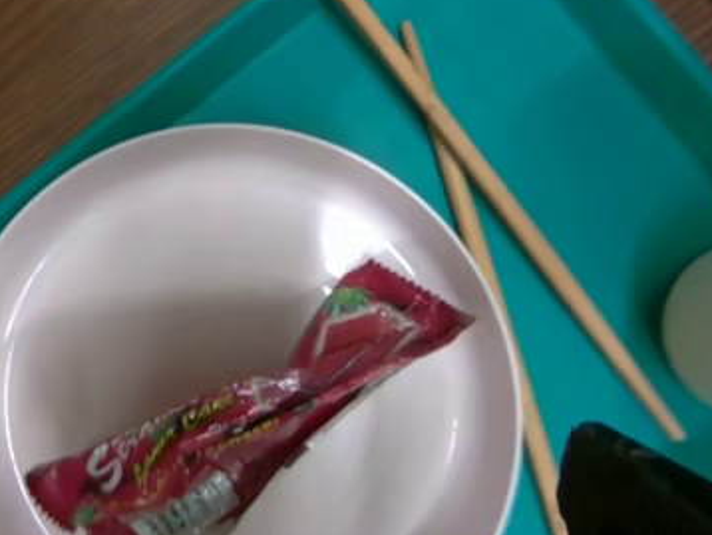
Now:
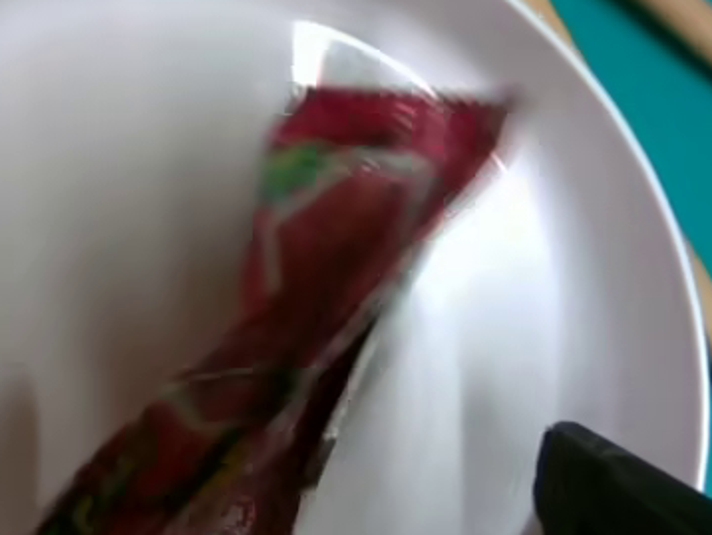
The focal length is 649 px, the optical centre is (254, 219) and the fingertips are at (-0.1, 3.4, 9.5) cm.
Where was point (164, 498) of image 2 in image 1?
[227, 429]
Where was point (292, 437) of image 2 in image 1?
[289, 436]
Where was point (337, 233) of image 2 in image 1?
[359, 340]
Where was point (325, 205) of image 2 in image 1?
[356, 324]
